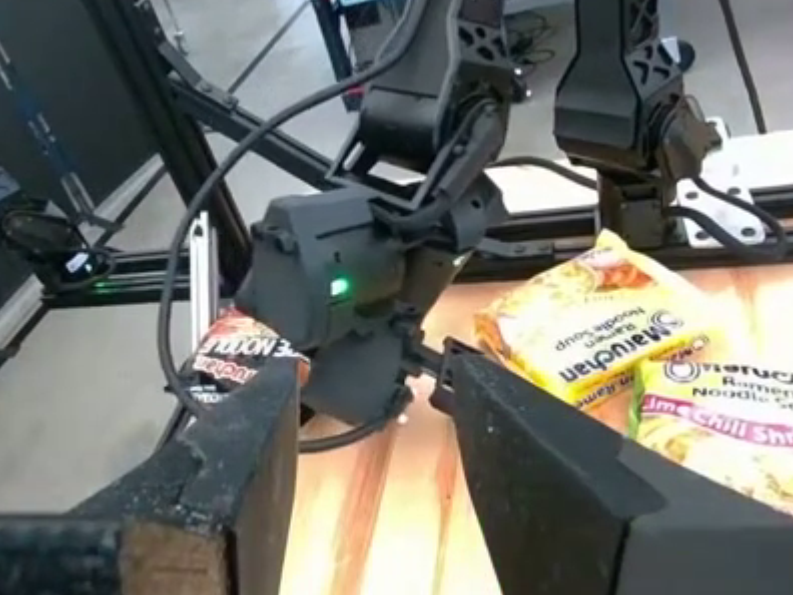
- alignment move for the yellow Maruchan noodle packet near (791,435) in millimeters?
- right 247 millimetres, then down 147 millimetres
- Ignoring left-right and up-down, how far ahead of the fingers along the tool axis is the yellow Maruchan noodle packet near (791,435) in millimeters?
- roughly 194 millimetres
